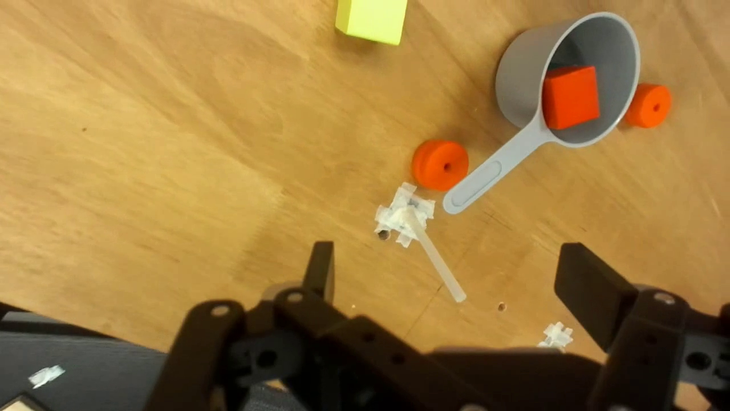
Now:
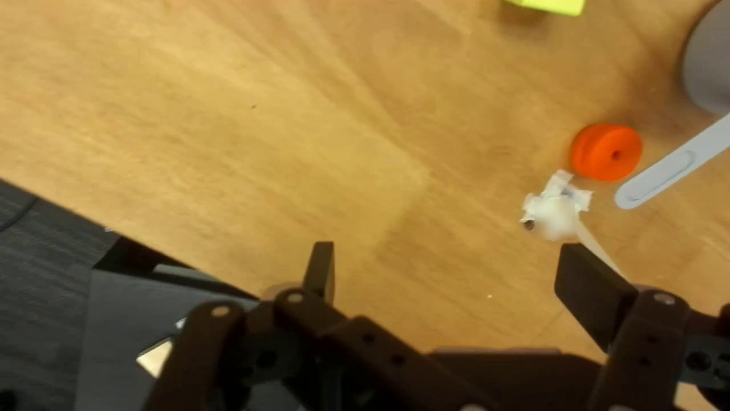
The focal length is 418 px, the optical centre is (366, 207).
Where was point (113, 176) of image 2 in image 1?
out of view
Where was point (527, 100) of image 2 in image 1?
[368, 120]
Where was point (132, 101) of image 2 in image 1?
out of view
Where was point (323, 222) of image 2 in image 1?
[172, 246]
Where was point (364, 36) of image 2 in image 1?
[202, 59]
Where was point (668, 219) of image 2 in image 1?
[501, 221]
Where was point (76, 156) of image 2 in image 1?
out of view
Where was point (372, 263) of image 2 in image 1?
[232, 284]
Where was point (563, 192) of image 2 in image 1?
[410, 202]
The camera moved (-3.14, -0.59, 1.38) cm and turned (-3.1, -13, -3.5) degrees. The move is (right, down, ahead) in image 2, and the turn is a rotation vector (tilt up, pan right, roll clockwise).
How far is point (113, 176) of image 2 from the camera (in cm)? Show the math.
In image 1: out of view, so can't triangulate
Depth by eye ≈ 24.5 cm
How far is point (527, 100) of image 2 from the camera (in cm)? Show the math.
In image 1: (368, 120)
Lens distortion: small
Corrected for the turn = (368, 120) rotated by (3.1, 13, 3.5) degrees = (472, 96)
Parallax in x = 472 - 527 = -55 px
Pixels from centre = 472 - 366 = 106 px
Depth = (focal length · move right - pixels from centre · move ahead) / parallax = (418 · (-3.14) - 106 · 1.38) / (-55) = (-1312.52 - 146.28) / (-55) = -1458.8 / (-55) = 26.5 cm
